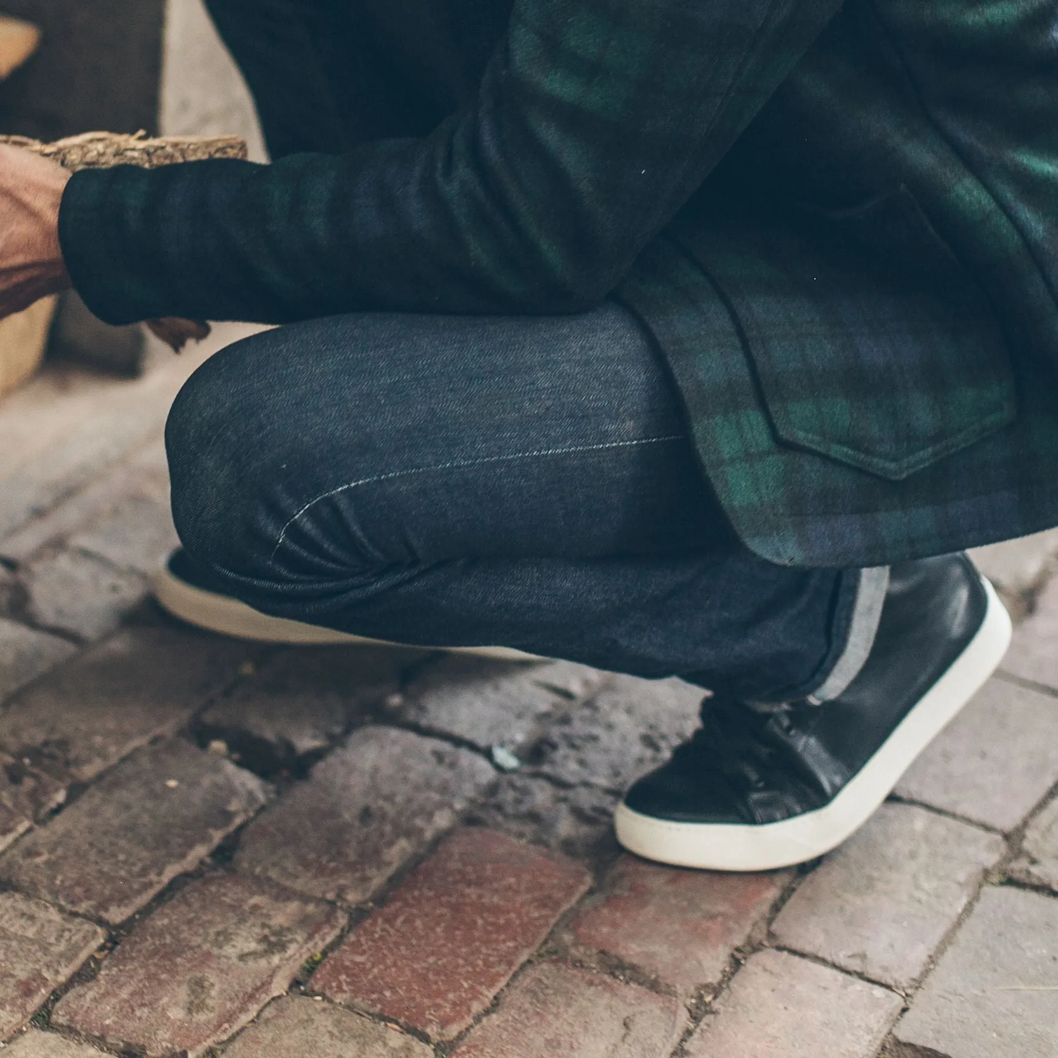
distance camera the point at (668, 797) about 1.33 meters
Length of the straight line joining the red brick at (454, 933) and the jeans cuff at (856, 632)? about 0.33 meters
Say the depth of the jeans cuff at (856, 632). about 1.35 meters
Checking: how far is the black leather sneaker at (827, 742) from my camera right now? about 1.33 meters
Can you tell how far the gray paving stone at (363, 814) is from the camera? about 1.37 meters
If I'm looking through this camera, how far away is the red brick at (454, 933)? about 1.27 meters
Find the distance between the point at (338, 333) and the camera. about 1.20 meters
